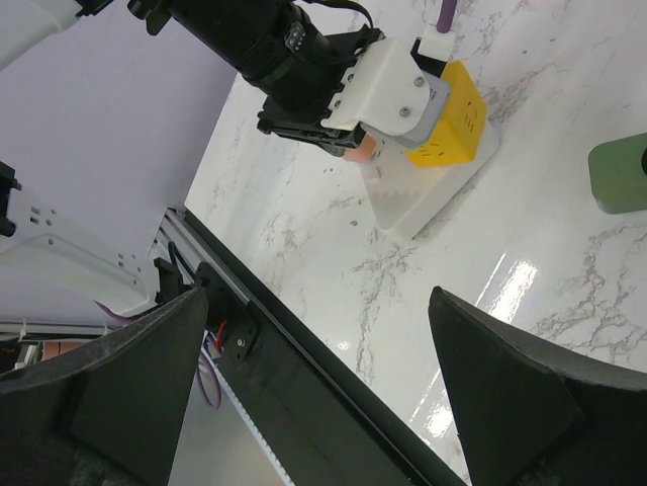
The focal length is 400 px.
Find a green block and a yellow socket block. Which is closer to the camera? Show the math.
Green block: pixel (617, 162), depth ~ 27.2 cm
Yellow socket block: pixel (452, 144), depth ~ 31.8 cm
Compare the depths: 27.2 < 31.8
Closer to the camera: green block
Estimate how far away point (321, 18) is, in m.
0.58
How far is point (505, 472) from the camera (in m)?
0.09
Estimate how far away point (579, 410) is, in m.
0.06
